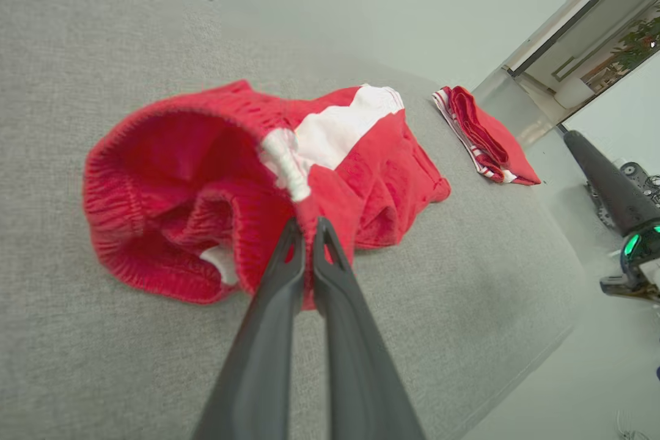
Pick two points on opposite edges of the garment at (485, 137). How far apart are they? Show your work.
True size ≈ 16.8 cm
Opposite edges: (454, 87), (513, 182)
Apparent size = √((513 − 454)² + (182 − 87)²) = 112 px
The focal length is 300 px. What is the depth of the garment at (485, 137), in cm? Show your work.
Distance from the camera = focal length × true size / apparent size = 300 × 16.8 / 112 = 45.0 cm
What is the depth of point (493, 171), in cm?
41.3
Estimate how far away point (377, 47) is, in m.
0.808
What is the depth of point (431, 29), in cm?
80.4
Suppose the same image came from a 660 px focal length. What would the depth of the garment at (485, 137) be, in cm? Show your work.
Distance from the camera = focal length × true size / apparent size = 660 × 16.8 / 112 = 99.0 cm
